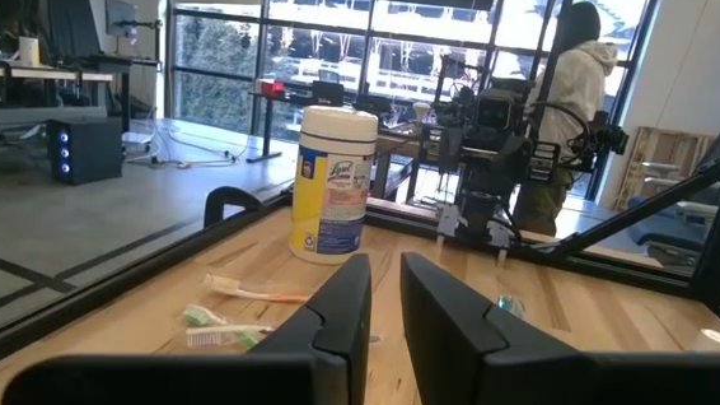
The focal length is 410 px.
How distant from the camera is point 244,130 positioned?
518.3 centimetres

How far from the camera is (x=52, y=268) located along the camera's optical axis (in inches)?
78.98

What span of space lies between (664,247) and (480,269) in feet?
7.114

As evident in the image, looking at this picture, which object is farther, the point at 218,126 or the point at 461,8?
the point at 218,126

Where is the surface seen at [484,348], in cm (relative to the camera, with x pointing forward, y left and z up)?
(6.0, -1.8, -2.1)

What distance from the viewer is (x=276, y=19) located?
4.883 metres

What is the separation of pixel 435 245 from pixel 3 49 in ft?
11.734

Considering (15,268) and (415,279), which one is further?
(15,268)

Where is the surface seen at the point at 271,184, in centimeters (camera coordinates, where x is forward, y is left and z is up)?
(397.8, 85.8, 18.0)

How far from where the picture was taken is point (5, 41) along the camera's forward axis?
2.827 m

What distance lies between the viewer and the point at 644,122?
4.091m

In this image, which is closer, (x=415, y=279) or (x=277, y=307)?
(x=415, y=279)

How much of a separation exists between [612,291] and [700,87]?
14.694ft

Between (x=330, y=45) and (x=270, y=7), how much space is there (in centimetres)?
89.0

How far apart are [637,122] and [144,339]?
485.3 cm

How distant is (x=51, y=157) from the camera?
312.7cm

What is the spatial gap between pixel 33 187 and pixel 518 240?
137.69 inches

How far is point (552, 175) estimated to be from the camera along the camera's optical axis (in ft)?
1.787

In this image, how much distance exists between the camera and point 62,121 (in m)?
3.014

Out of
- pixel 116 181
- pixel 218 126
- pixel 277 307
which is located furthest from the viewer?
pixel 218 126

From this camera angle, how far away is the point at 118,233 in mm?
2479

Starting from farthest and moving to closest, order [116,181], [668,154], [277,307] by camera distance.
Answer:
1. [668,154]
2. [116,181]
3. [277,307]

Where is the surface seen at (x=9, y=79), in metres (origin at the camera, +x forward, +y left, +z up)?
(2.844, 2.504, 0.877)
